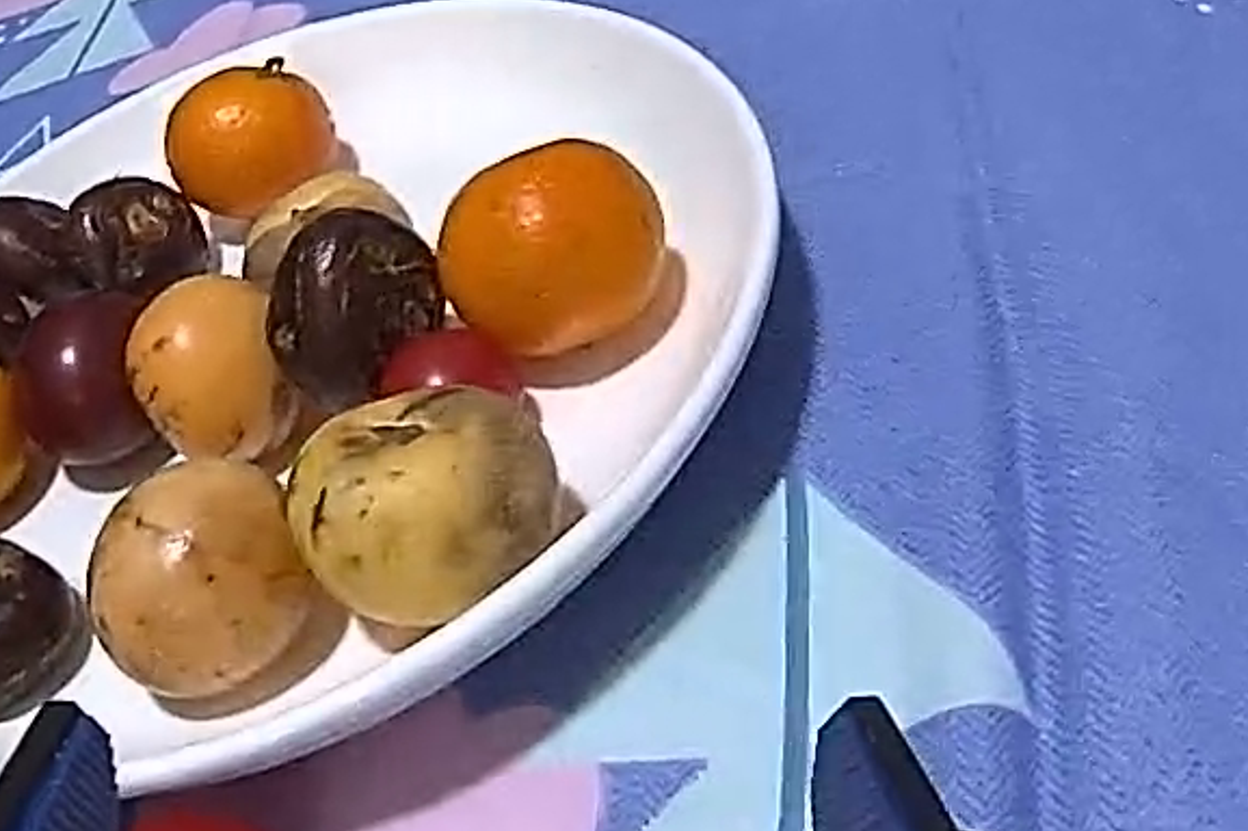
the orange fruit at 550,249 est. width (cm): 4.6
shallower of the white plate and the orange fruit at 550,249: orange fruit
